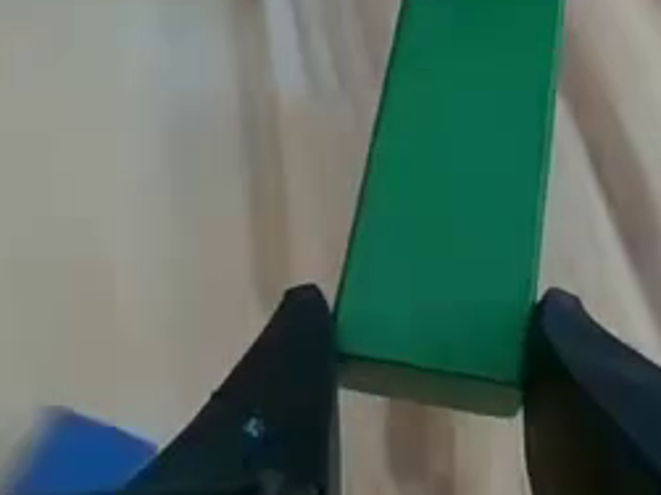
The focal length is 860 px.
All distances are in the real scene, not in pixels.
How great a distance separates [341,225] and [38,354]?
8.0 cm

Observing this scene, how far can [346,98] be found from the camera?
0.833ft

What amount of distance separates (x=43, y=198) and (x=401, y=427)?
11.0cm

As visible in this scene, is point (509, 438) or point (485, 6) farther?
point (509, 438)

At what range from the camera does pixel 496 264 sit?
0.342 feet

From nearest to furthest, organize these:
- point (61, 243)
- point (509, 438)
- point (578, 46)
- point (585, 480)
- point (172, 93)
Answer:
1. point (585, 480)
2. point (509, 438)
3. point (61, 243)
4. point (172, 93)
5. point (578, 46)

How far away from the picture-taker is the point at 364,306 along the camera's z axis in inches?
4.01

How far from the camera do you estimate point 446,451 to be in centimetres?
19.5

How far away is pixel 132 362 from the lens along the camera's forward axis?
0.203m

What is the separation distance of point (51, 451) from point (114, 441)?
0.040 feet

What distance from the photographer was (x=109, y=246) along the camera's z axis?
0.726ft

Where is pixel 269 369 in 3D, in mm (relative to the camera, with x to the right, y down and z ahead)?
(-6, 12, 84)

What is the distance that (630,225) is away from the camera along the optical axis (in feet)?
0.762

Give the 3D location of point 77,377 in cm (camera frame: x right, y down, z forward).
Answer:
(-5.7, 2.9, 20.1)

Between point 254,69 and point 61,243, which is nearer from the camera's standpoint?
point 61,243

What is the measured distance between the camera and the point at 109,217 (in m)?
0.226

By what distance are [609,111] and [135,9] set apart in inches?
5.98

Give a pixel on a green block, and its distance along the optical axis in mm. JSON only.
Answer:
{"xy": [454, 161], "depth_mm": 111}
